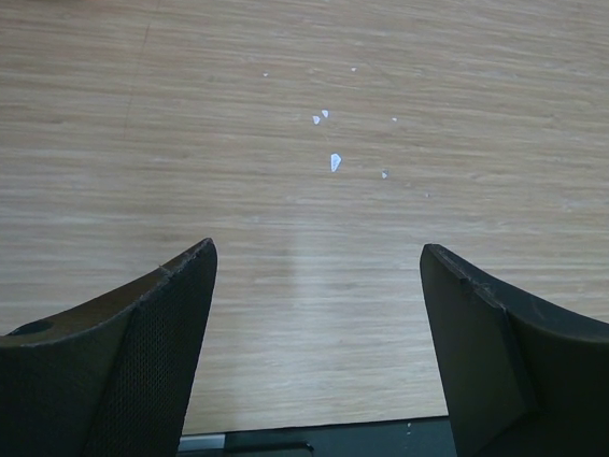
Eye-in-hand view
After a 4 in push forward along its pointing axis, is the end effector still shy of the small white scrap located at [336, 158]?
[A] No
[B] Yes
B

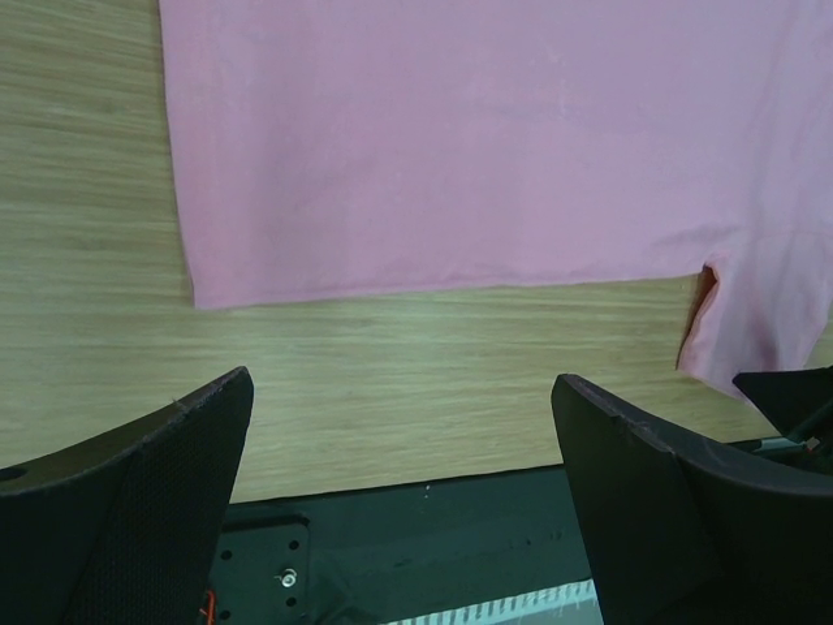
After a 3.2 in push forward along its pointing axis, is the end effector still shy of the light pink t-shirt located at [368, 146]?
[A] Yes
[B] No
A

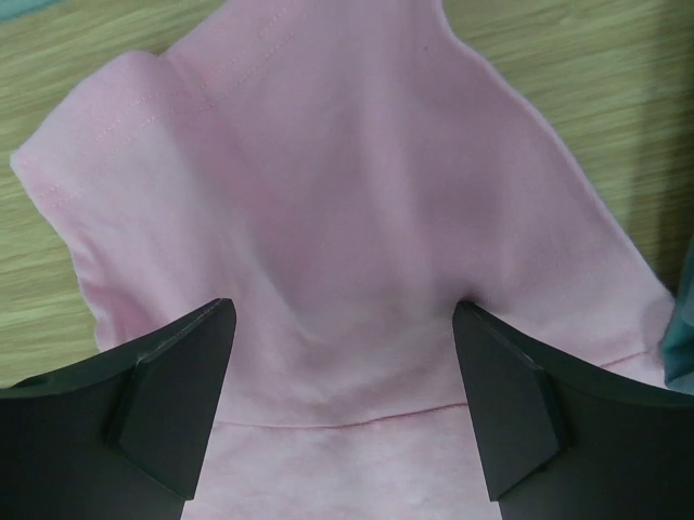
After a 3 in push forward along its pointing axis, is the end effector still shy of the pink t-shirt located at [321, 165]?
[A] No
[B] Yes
A

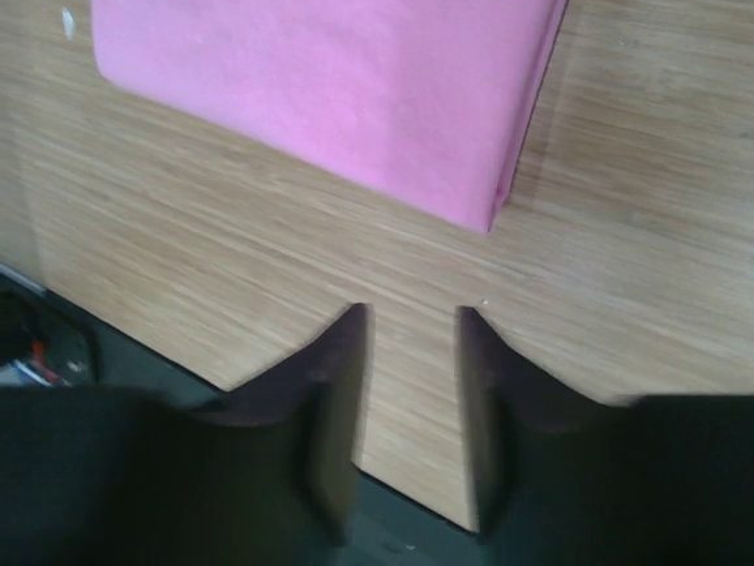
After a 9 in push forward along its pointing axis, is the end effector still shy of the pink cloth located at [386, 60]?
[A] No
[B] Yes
A

